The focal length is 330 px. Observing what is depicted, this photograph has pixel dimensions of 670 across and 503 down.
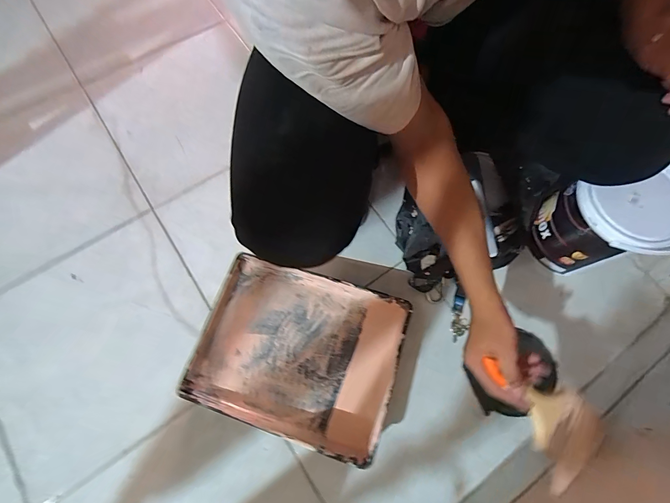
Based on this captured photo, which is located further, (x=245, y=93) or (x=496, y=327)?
(x=496, y=327)

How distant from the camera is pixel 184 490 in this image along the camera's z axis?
21.71 inches

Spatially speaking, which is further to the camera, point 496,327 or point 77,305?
point 77,305

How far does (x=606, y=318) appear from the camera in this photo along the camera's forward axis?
669 millimetres

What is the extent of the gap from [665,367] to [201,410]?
79.9 cm

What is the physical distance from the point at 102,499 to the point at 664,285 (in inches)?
45.84

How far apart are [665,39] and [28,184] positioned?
1.067 metres

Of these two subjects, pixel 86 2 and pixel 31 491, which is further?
pixel 86 2

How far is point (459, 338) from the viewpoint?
25.30 inches

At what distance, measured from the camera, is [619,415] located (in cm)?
49.8

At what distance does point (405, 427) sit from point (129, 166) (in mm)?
791

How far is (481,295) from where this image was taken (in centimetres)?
46.1

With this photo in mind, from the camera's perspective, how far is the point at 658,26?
37.0cm

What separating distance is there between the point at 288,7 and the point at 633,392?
2.388 feet

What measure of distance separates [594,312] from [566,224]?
0.214 meters

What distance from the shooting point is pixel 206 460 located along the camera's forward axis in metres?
0.573

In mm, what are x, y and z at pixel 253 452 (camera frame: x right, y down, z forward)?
(-144, 356, 583)

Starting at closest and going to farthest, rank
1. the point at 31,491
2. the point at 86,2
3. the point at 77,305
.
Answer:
the point at 31,491, the point at 77,305, the point at 86,2

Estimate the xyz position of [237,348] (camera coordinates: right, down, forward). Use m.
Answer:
(-0.177, 0.177, 0.606)

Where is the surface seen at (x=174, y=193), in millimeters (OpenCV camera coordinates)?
(-351, -126, 732)

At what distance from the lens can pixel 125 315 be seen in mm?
678

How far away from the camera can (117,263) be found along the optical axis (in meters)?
0.679

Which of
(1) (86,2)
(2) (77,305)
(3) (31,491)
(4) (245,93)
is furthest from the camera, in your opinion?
(1) (86,2)
